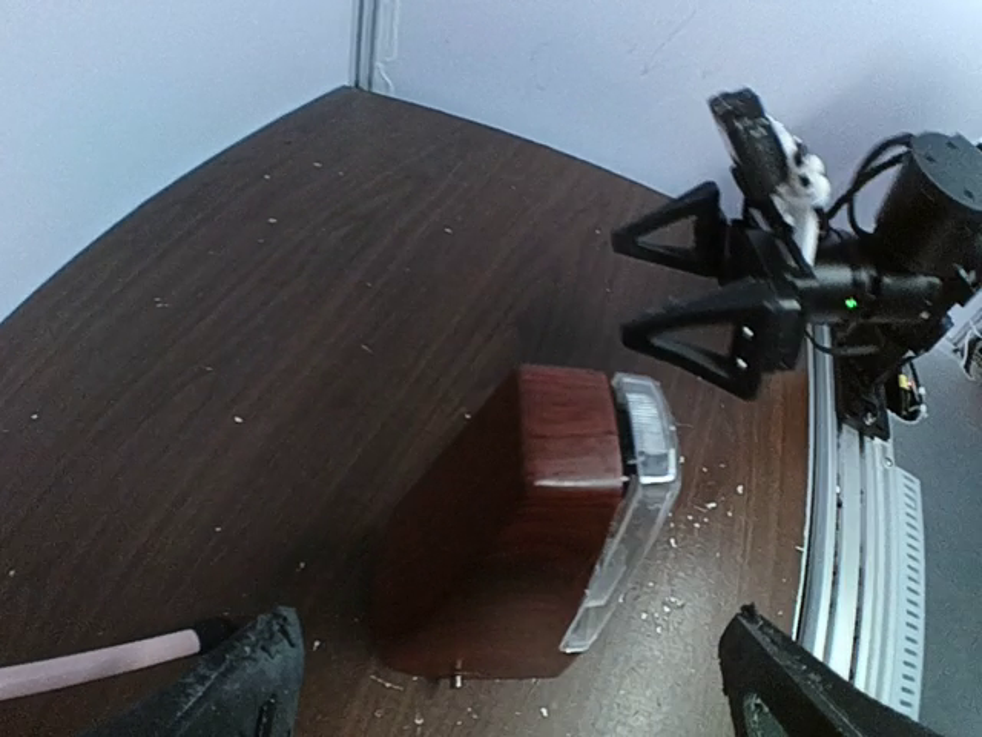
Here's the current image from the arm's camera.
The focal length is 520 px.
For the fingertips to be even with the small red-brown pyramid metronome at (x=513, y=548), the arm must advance 1.6in.
